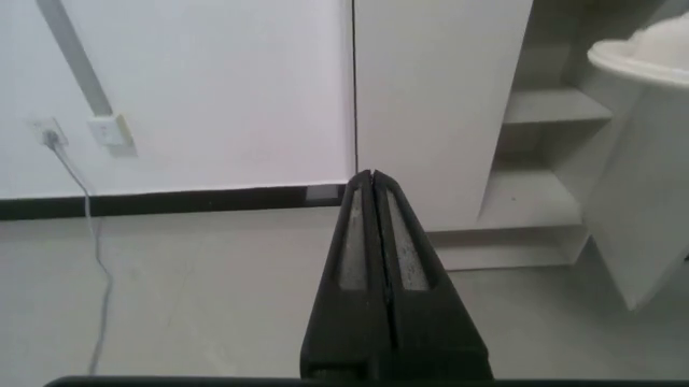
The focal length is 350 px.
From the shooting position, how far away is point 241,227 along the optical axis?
0.877 metres

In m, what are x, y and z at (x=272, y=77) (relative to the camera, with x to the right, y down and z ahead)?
(-0.141, -0.257, 0.739)

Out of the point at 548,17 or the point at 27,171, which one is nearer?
the point at 548,17

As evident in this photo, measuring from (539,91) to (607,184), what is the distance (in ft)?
0.719

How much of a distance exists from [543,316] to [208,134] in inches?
32.35

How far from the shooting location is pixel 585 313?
694mm

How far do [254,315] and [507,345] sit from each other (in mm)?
494

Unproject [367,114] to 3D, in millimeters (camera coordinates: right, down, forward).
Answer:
(43, -128, 528)

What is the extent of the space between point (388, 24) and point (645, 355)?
2.436ft

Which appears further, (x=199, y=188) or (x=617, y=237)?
(x=199, y=188)

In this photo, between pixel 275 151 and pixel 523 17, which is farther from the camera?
pixel 275 151

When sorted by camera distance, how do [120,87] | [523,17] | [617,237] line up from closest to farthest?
[523,17], [617,237], [120,87]

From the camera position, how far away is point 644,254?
525 millimetres

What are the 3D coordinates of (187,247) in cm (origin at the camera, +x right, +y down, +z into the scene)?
(-36.4, 11.9, 83.5)

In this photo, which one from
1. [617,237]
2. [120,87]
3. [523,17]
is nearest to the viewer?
[523,17]

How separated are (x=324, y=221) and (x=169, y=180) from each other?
401 millimetres

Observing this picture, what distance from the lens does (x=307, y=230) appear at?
0.862 meters

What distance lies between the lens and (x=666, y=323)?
0.673 metres

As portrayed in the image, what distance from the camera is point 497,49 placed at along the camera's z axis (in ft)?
1.572

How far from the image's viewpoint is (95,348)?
0.658 metres

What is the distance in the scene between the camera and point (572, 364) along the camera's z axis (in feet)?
2.030

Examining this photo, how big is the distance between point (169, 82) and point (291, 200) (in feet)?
1.269

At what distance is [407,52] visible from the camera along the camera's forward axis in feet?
1.561
